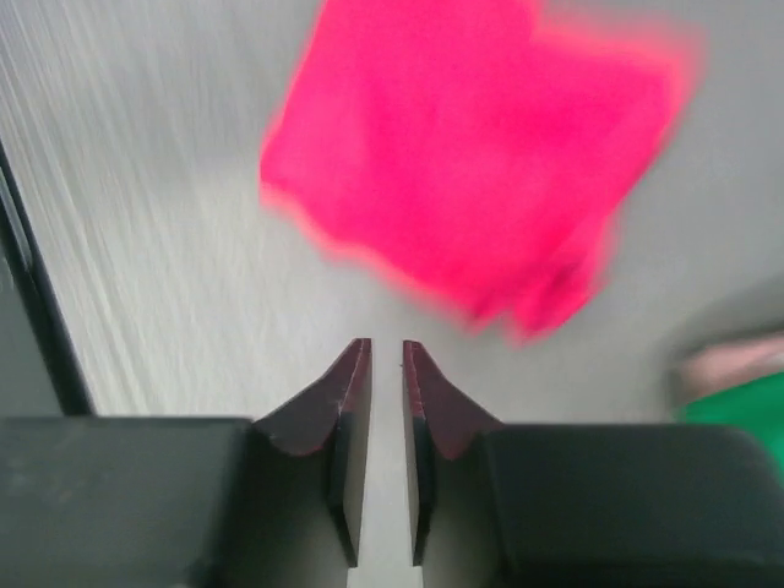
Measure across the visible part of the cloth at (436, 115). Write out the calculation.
Physical size: about 17.4 cm
Endpoints: (304, 57), (622, 197)
Size in the image = sqrt((622 - 304)^2 + (197 - 57)^2) = 347 px
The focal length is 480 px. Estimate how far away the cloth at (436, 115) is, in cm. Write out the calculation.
Distance = focal length * physical size / size in the image = 480 * 17.4 / 347 = 24.1 cm
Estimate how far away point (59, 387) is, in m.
0.291
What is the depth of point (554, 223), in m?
0.211
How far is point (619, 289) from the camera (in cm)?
27.3
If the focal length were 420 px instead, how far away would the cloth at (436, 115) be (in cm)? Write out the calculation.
Distance = focal length * physical size / size in the image = 420 * 17.4 / 347 = 21.1 cm
